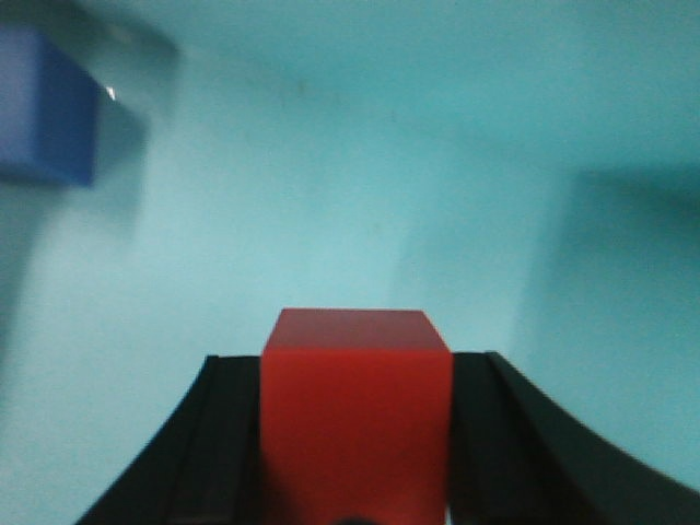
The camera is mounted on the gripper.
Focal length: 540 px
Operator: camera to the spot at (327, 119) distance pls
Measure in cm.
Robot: It's 19.3cm away.
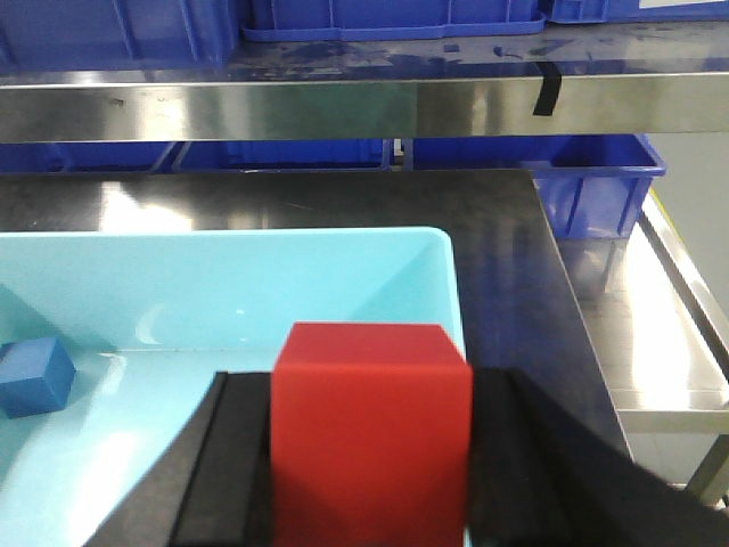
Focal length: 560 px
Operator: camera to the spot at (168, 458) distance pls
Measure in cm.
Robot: It's 8.3cm away.
